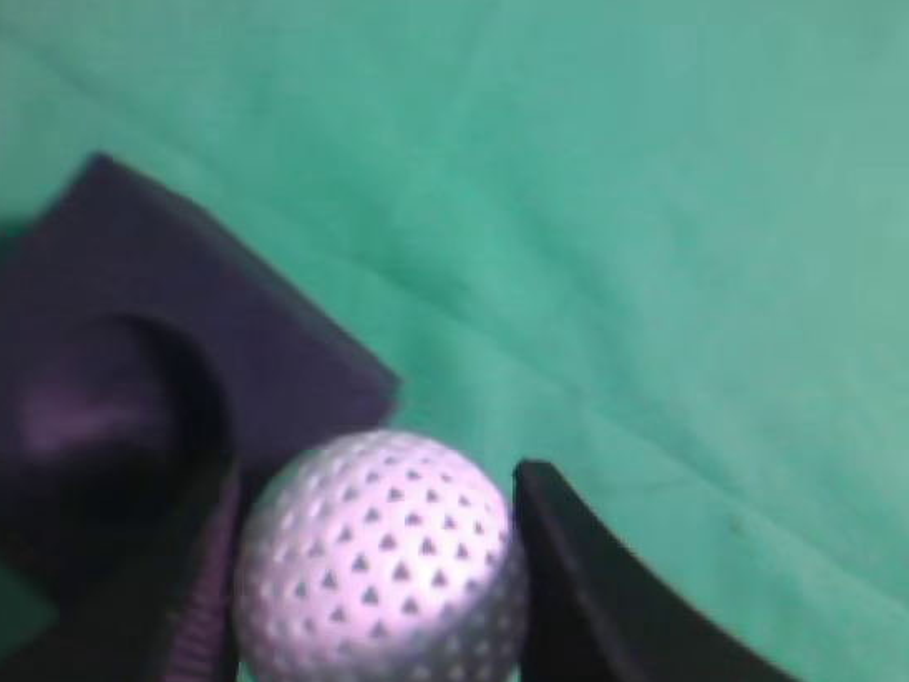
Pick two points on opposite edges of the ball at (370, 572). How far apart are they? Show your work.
Physical size: about 3.5 cm
Edges: (236, 572), (524, 572)
Size in the image = 524 - 236 = 288 px
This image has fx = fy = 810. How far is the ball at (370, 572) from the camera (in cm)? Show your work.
Depth = focal length * physical size / size in the image = 810 * 3.5 / 288 = 9.8 cm
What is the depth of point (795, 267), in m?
0.249
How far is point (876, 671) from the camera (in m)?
0.240
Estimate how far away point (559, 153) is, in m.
0.255
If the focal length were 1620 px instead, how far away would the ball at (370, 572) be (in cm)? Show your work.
Depth = focal length * physical size / size in the image = 1620 * 3.5 / 288 = 19.7 cm
